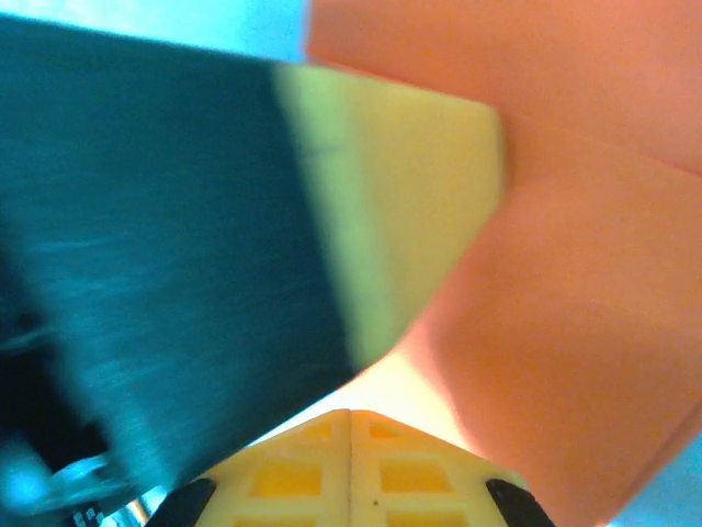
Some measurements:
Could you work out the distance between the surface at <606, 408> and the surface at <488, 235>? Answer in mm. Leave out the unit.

35

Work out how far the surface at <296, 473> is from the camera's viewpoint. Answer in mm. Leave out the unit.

70

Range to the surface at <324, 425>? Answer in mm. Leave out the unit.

81

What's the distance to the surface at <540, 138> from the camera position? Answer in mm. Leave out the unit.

66

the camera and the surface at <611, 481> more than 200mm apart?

no

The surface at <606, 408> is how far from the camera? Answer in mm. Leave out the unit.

72

